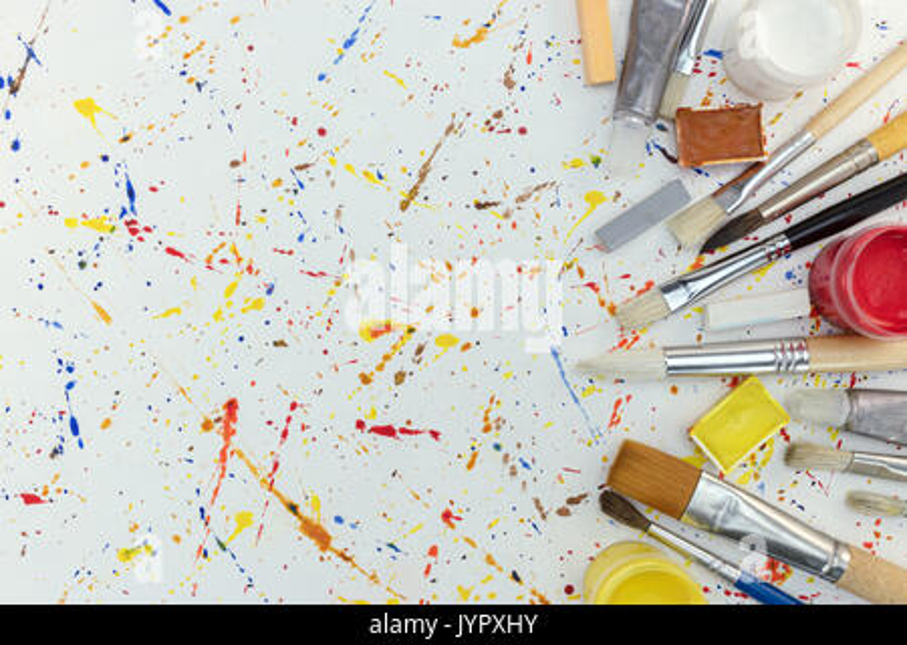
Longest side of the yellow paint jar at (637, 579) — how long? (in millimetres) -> 37 mm
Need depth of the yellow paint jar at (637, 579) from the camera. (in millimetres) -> 343 mm
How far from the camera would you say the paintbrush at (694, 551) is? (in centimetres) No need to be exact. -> 35 cm
